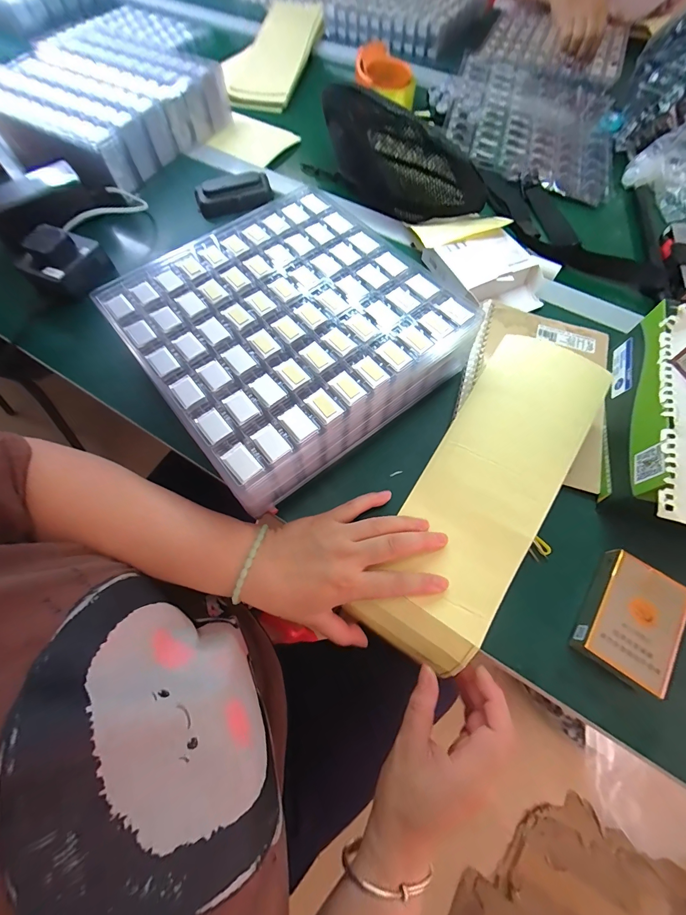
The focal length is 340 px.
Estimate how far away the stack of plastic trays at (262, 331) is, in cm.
34.8
